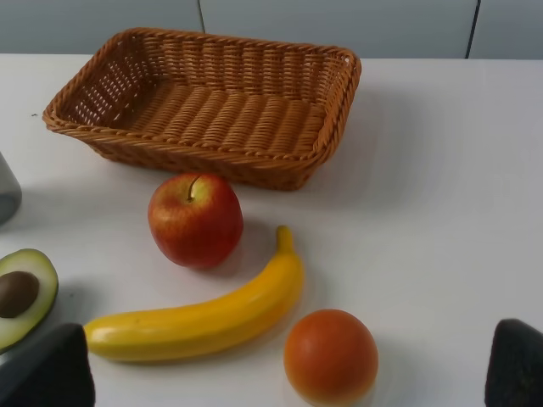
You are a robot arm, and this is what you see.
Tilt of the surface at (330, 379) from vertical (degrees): 41
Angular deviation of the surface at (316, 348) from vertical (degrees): 69
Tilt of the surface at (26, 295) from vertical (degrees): 48
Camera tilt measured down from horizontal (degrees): 47
